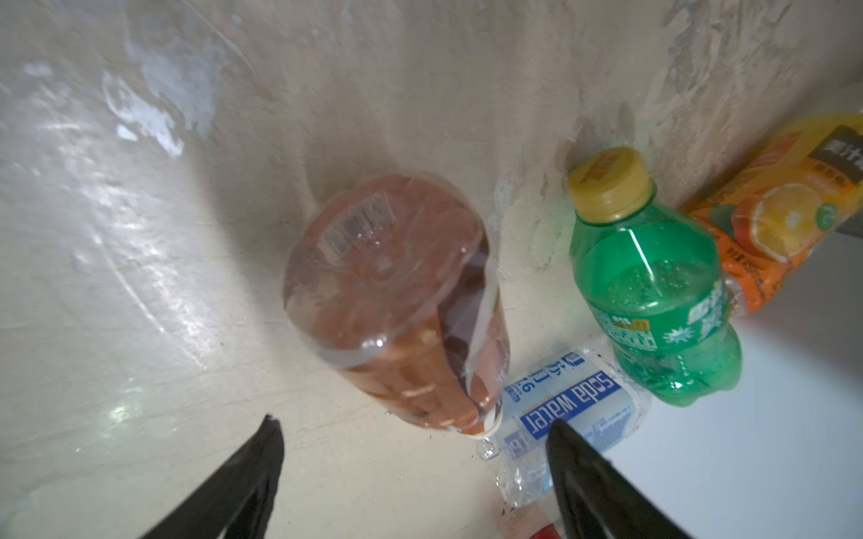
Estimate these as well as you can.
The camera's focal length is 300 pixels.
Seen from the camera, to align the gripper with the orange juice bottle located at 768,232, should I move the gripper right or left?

Right.

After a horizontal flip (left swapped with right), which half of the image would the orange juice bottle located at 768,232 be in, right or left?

Left.

